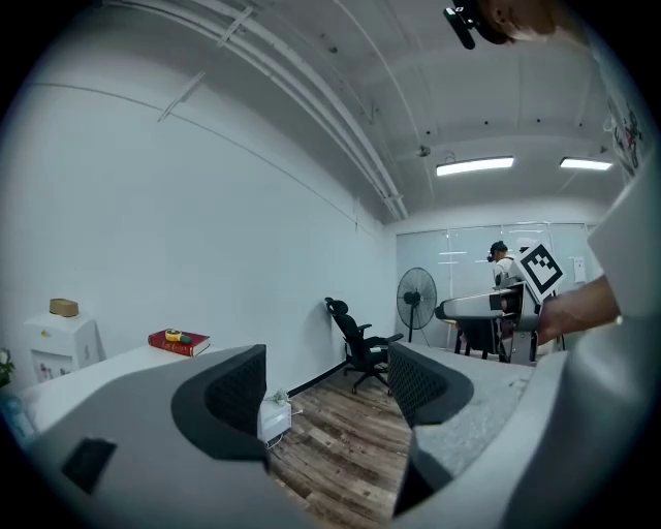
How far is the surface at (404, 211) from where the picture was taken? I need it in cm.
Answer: 310.5cm
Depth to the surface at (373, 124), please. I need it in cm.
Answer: 174.7cm
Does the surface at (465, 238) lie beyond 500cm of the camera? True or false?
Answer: false
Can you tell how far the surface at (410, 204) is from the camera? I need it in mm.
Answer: 3343mm
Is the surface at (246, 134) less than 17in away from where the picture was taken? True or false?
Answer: false
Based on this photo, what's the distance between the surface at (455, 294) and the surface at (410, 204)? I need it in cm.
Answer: 225.8cm
